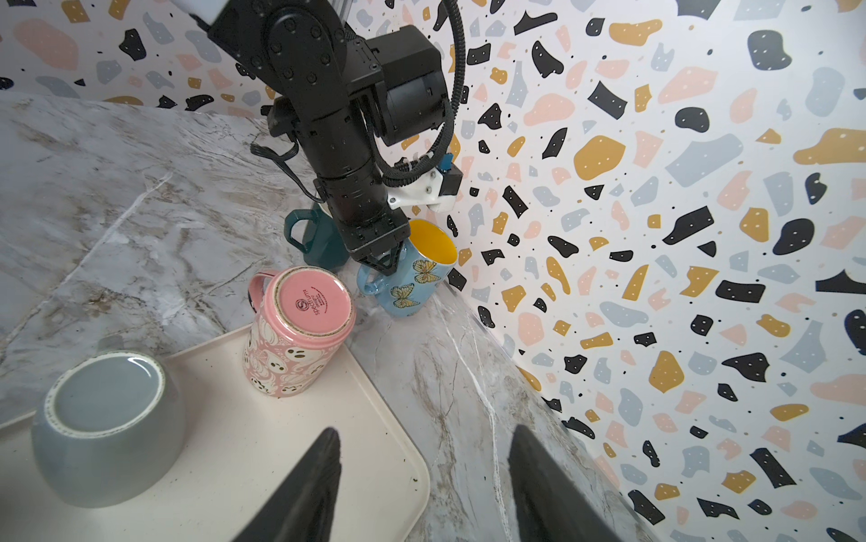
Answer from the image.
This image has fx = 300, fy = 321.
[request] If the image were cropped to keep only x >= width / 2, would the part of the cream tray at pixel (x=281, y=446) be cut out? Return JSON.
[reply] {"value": "yes"}
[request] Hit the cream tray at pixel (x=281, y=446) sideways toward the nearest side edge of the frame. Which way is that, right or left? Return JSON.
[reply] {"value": "left"}
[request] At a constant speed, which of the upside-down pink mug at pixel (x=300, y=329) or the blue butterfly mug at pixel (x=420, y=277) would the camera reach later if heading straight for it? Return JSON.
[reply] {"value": "the blue butterfly mug"}
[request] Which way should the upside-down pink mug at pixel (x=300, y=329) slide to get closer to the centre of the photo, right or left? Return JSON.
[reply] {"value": "right"}
